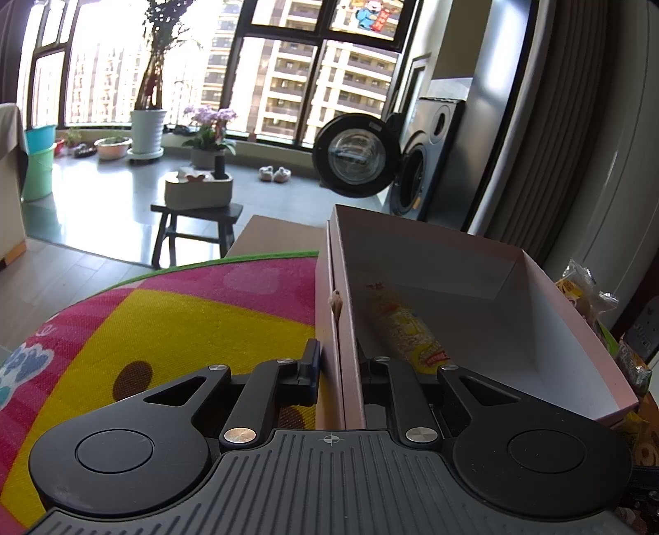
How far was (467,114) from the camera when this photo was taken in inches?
38.89

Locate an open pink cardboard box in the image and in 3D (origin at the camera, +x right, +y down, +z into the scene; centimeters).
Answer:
(432, 264), at (8.3, -0.6, 24.3)

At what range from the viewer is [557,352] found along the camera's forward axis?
184mm

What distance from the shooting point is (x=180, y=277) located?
0.765ft

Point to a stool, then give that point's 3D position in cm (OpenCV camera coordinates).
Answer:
[211,212], at (-40.4, -19.6, 97.7)

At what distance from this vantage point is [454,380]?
0.081m

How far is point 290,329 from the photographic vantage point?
0.202 metres

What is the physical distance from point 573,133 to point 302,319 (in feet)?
3.180

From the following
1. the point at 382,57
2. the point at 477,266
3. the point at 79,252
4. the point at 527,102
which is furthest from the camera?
the point at 382,57

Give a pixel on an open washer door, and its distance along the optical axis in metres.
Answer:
(354,156), 1.706 metres

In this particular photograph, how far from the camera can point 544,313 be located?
207 mm

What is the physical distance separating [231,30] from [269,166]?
50.74 inches

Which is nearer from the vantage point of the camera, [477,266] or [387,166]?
[477,266]

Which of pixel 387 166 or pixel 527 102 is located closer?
pixel 527 102

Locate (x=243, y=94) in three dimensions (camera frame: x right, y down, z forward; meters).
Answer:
(-0.736, -1.487, 2.214)

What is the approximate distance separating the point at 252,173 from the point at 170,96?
1.077m

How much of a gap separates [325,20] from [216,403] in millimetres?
2686

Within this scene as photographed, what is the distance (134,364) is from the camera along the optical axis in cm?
14.7

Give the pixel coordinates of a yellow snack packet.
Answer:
(407, 329)

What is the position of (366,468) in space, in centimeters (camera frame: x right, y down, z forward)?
(0.7, 3.8, 5.0)

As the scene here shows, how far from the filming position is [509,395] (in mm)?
71
